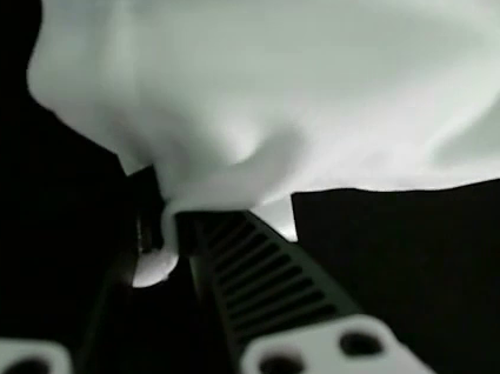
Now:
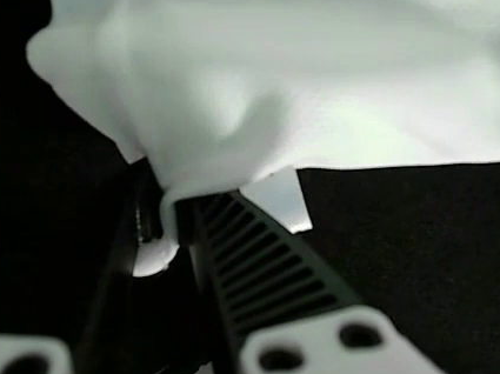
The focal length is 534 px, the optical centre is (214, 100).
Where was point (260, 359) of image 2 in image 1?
[261, 365]
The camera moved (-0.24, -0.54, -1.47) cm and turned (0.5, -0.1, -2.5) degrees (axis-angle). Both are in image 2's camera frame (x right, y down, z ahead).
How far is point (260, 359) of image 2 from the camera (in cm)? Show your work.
Match in image 1: (261, 365)
Lens distortion: small
Without the rotation = (261, 365) rotated by (-0.5, 0.1, 2.5) degrees = (250, 373)
Disparity in y = 373 − 359 = 14 px
Pixels from centre = 373 − 100 = 273 px
Depth = (focal length × move down − pixels from centre × move ahead) ÷ disparity = (534 × (-0.54) − 273 × (-1.47)) ÷ 14 = (-288.36 − (-401.31)) ÷ 14 = 112.95 ÷ 14 = 8.1 cm
